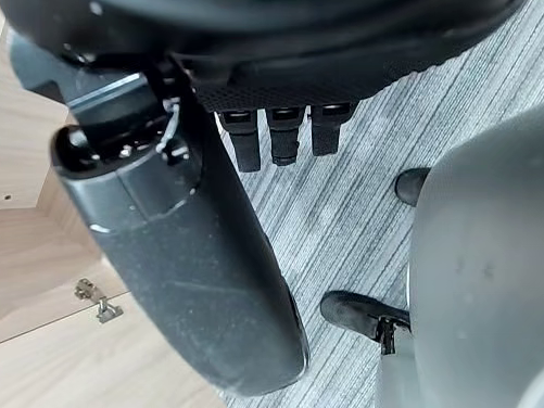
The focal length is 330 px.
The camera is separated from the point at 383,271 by 55 centimeters.
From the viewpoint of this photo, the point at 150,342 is 54 centimeters away.
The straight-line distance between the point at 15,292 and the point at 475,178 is 56 centimeters.
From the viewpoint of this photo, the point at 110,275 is 58 centimeters away.
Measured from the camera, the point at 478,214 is 13 centimeters away.
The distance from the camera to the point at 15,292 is 44 centimeters.
